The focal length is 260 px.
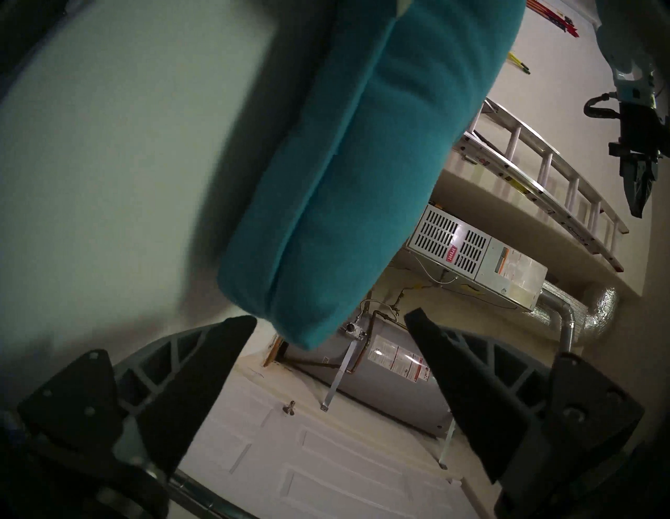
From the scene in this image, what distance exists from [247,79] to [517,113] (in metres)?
2.391

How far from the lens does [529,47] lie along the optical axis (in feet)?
5.920

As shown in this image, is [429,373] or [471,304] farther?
[471,304]

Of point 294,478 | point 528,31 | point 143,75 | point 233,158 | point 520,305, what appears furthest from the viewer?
point 528,31

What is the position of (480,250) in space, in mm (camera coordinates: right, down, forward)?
(1011, -18, 1652)

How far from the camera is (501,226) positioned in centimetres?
194.5

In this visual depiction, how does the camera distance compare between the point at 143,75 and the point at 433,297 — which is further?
the point at 433,297

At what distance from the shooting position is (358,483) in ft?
3.233

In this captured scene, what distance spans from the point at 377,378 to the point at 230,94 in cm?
186.5

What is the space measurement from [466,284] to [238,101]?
1942 millimetres

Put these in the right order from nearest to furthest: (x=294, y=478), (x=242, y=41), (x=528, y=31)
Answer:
(x=242, y=41) < (x=294, y=478) < (x=528, y=31)

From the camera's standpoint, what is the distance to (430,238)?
5.492ft

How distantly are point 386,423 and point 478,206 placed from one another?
69.21 inches

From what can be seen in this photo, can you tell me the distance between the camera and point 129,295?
0.096 metres

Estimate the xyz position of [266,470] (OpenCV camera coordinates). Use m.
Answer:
(-0.243, 0.819, 0.834)

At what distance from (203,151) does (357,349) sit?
5.725ft

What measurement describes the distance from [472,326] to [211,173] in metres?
2.638

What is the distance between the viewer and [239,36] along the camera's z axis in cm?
8.0

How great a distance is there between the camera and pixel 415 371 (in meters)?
1.677

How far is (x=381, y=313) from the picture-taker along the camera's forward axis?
6.397 feet

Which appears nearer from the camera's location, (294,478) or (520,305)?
(294,478)

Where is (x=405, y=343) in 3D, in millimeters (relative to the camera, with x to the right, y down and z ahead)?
(534, 652, 1788)

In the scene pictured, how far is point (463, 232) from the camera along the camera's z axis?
5.502 feet
